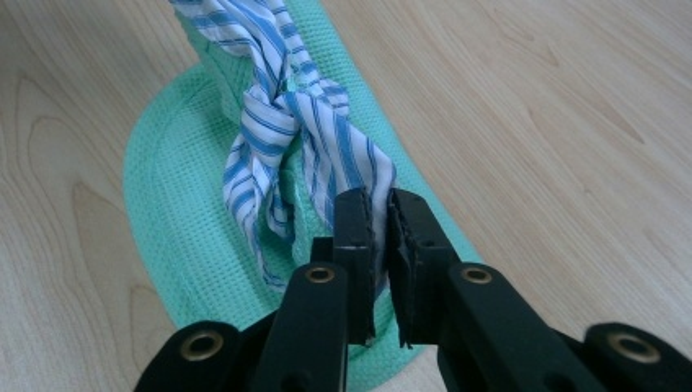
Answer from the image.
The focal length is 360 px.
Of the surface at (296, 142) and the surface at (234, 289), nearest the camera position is the surface at (296, 142).
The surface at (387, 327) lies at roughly 5.7 inches from the camera.
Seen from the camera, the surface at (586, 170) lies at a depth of 8.0 inches.
